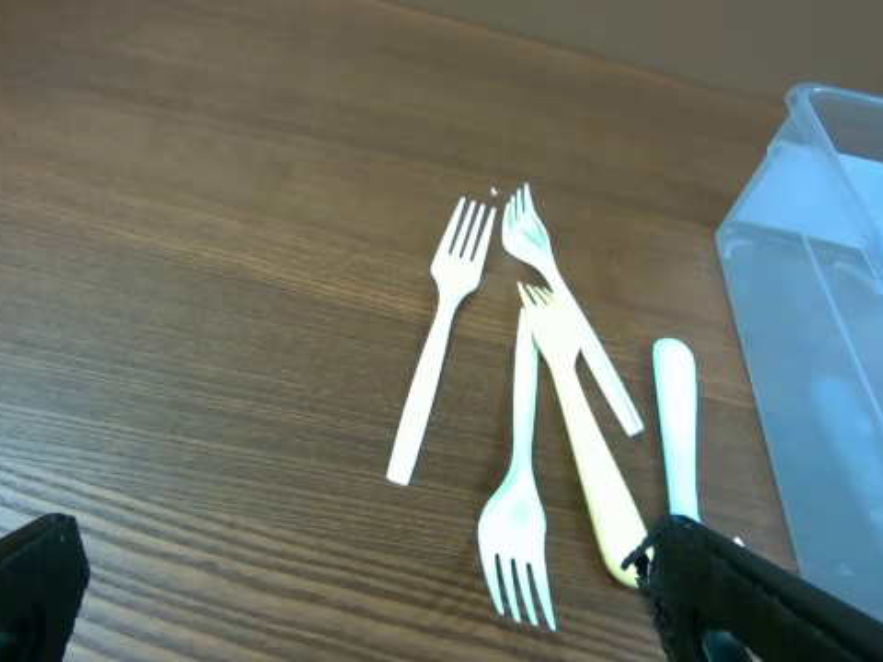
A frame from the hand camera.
| measured fingertip distance to the white fork @ <457, 265> | 9.5 in. |
